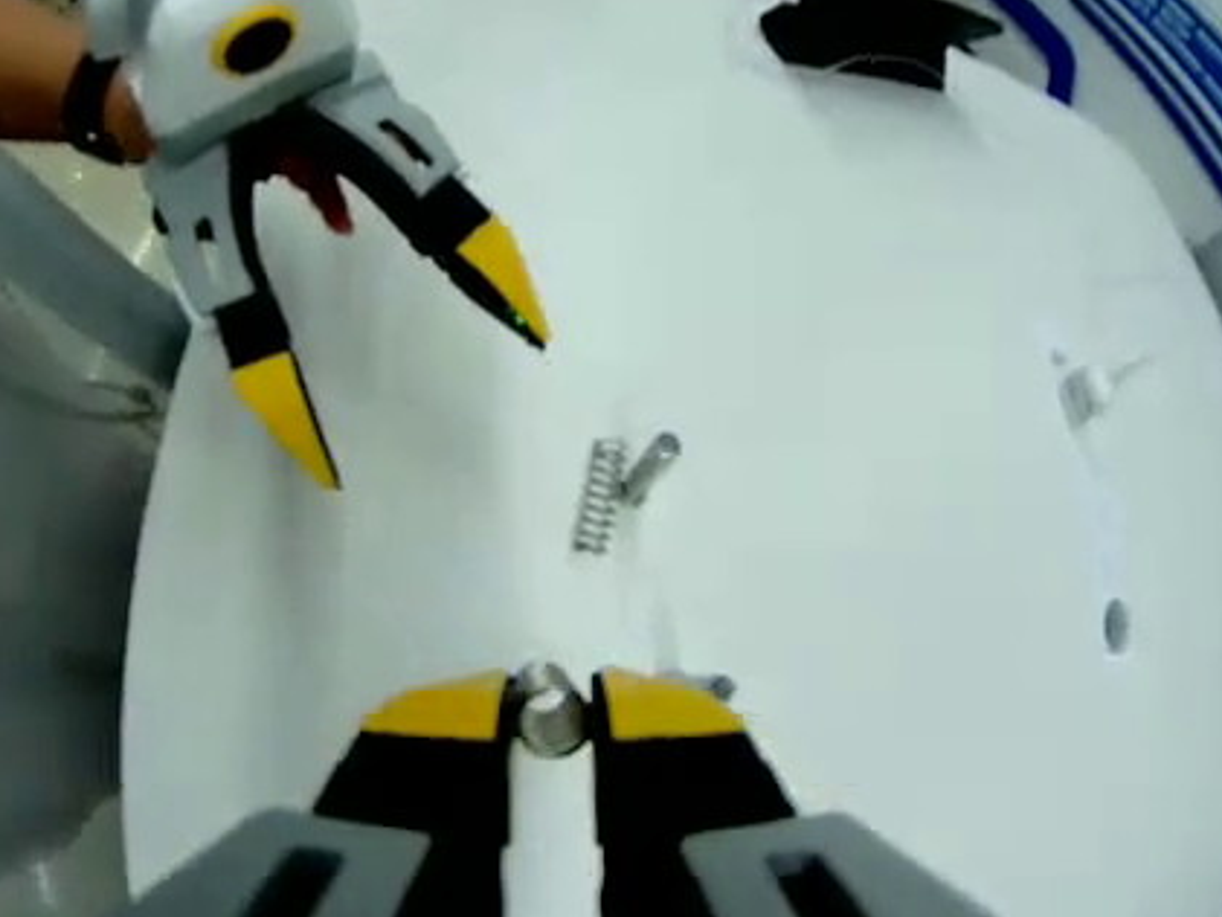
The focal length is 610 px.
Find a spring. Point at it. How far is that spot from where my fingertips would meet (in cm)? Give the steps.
Where the fingertips would meet: pixel (574, 664), depth: about 12.5 cm
Spring: pixel (599, 497), depth: about 27.4 cm
Forward = object depth - fingertip depth = 27.4 - 12.5 = 14.9 cm
Right of the fingertips: about 1.6 cm
Down from the fingertips: about -1.1 cm
Distance = sqrt(forward^2 + right^2 + down^2) = sqrt(14.9^2 + 1.6^2 + (-1.1)^2) = 15.0 cm
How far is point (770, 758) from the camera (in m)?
0.226
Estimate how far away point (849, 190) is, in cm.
39.9
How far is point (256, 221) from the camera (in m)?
0.324
